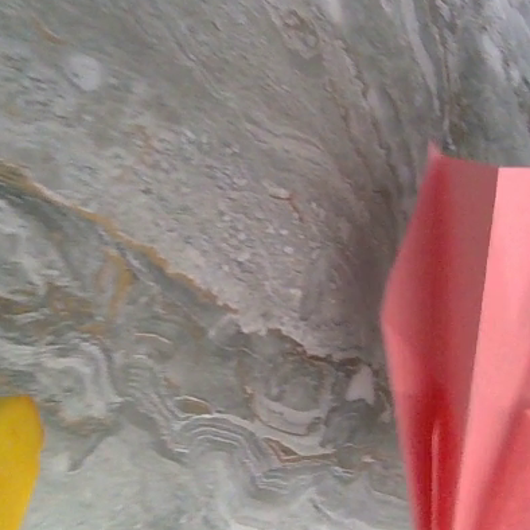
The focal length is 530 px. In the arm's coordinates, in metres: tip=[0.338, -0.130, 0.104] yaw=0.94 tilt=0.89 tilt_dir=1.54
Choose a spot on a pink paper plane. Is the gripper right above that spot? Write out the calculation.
Pink paper plane: pixel (517, 258)
Where the gripper would land: (87, 344)
Gap right in the picture: about 0.129 m
Gap up in the picture: about 0.023 m
Picture right, in the arm's axes = (cos(yaw), sin(yaw)) = (cos(0.94), sin(0.94)) = (0.590, 0.808)
Picture up, in the arm's axes = (-sin(yaw), cos(yaw)) = (-0.808, 0.590)
Move = gap right * picture right + gap up * picture up = 0.129 * (0.590, 0.808) + 0.023 * (-0.808, 0.590) = (0.058, 0.118) m
Target = tip + move = (0.338, -0.130) + (0.058, 0.118) = (0.396, -0.012) m
Distance to move = sqrt(0.058^2 + 0.118^2) = 0.131 m
Lined up (within 0.02 m)? 0.131 >= 0.02, so no
